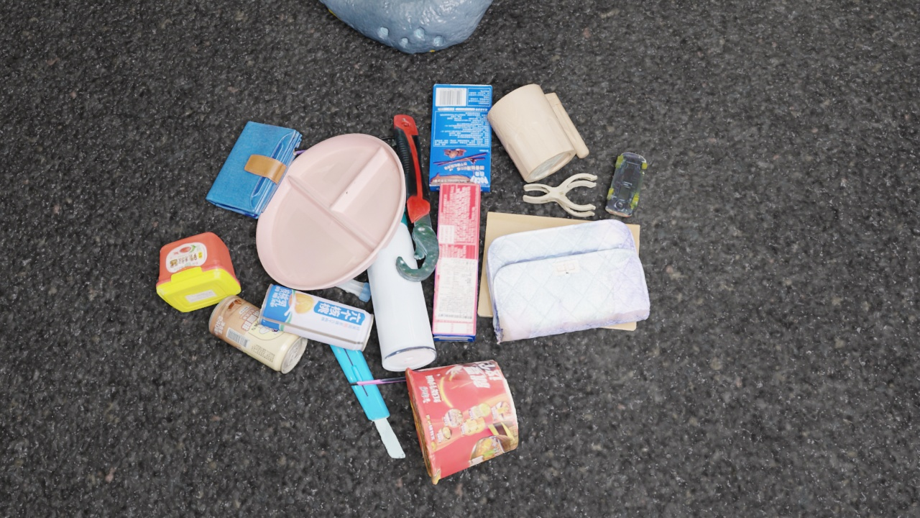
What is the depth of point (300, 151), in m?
0.935
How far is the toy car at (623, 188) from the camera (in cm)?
89.7
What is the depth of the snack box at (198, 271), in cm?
87.2
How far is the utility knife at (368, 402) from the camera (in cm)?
84.9
